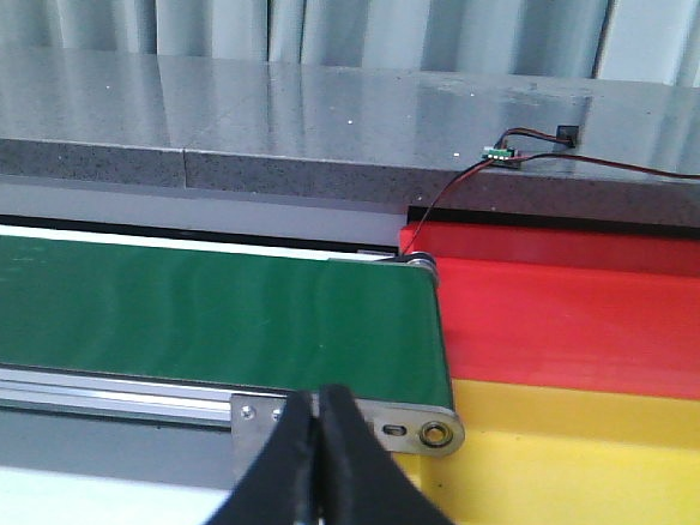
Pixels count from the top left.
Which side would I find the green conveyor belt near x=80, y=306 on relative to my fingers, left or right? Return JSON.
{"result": "left"}
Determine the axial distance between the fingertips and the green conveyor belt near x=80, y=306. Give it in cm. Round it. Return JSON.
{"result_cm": 23}
